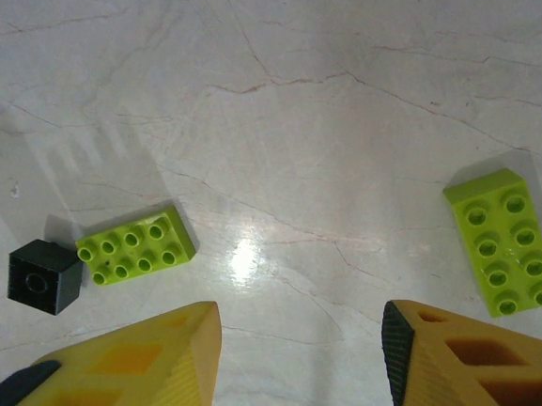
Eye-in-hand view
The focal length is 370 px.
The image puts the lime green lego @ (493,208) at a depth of 6.3 inches.
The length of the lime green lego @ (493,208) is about 2.6 inches.
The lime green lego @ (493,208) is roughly 1.2 inches across.
